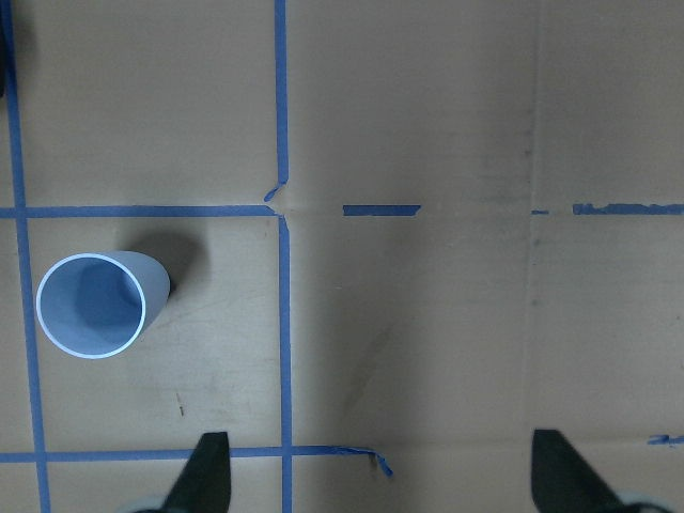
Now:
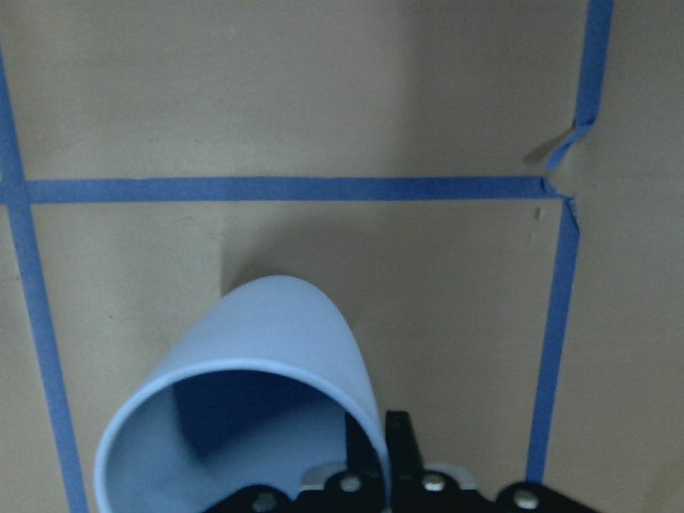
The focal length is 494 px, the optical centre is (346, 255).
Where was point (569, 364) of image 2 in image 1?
[295, 302]
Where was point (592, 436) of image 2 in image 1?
[314, 345]
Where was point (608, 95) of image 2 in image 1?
[292, 169]
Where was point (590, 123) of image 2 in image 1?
[286, 182]
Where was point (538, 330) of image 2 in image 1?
[276, 283]
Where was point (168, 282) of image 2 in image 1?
hidden
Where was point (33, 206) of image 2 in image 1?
[28, 219]
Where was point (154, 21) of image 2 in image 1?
[89, 139]
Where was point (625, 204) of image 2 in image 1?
[309, 219]
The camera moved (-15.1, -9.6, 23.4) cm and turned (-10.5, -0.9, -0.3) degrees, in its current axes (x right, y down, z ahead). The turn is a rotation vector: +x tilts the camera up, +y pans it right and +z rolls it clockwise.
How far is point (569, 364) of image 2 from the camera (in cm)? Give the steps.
Match in image 1: (295, 302)
Lens distortion: small
With the camera's turn undone = (295, 302) rotated by (10.5, 0.9, 0.3) degrees = (303, 211)
Parallax in x = 303 - 569 = -266 px
Pixels from centre = 303 - 346 = -43 px
Depth = (focal length * move right - pixels from centre * move ahead) / parallax = (494 * (-15.1) - (-43) * 23.4) / (-266) = (-7459.4 - (-1006.2)) / (-266) = -6453.2 / (-266) = 24.3 cm
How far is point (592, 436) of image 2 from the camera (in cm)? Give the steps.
Match in image 1: (314, 345)
Lens distortion: small
With the camera's turn undone = (314, 345) rotated by (10.5, 0.9, 0.3) degrees = (322, 253)
Parallax in x = 322 - 592 = -270 px
Pixels from centre = 322 - 346 = -24 px
Depth = (focal length * move right - pixels from centre * move ahead) / parallax = (494 * (-15.1) - (-24) * 23.4) / (-270) = (-7459.4 - (-561.6)) / (-270) = -6897.8 / (-270) = 25.5 cm
